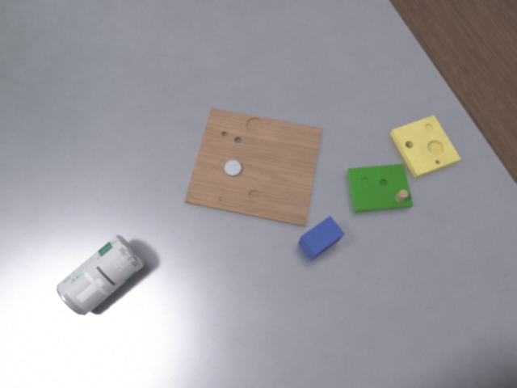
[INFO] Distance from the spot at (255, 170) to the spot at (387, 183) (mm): 236 millimeters
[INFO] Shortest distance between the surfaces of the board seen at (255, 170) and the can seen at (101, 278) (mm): 116 millimeters
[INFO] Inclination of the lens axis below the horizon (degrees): 70 degrees
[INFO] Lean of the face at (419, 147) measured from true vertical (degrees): 90 degrees
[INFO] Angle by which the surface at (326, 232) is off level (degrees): 0 degrees
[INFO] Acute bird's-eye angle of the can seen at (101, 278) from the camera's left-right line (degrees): 43 degrees
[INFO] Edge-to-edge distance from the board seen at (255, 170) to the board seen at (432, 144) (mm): 129 millimeters
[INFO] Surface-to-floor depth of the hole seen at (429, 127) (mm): 5 millimeters
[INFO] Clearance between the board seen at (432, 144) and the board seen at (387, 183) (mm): 14 millimeters
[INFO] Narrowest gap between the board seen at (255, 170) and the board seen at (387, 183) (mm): 57 millimeters
